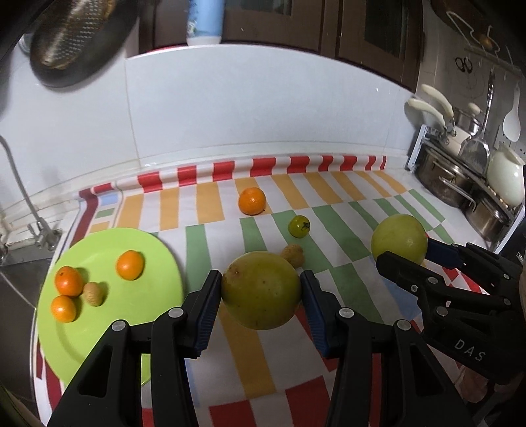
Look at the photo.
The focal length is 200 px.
> Which of the two, the big yellow-green fruit at (260,285) or the small green tomato at (300,224), is physically smaller?
A: the small green tomato
B: the big yellow-green fruit
A
> Which horizontal direction does the small green tomato at (300,224) take toward the lime-green plate at (137,301) in this image, right or left?
A: right
B: left
B
> Picture-wise, is the small green tomato at (300,224) up or down from the lime-green plate at (137,301)?
A: down
B: up
B
> To bring the big yellow-green fruit at (260,285) to the lime-green plate at (137,301), should the robot move it toward the left or the right side of the image?
A: left
B: right
A
> The lime-green plate at (137,301) is the goal; which way does the big yellow-green fruit at (260,285) move relative to the camera: farther or closer?
A: farther
B: closer
A
> Seen from the camera, does the big yellow-green fruit at (260,285) appear closer or farther than the small green tomato at (300,224)?
A: farther
B: closer
B
